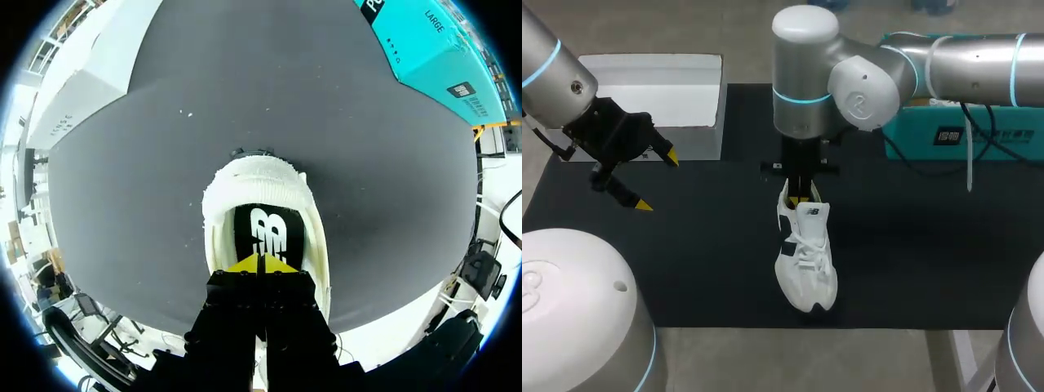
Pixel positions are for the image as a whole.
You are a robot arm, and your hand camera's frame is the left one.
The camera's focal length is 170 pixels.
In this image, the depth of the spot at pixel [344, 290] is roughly 19 centimeters.
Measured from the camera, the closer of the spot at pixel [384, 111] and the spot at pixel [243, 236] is the spot at pixel [243, 236].
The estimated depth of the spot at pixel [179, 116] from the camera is 17 centimeters.
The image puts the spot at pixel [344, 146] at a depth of 17 centimeters.
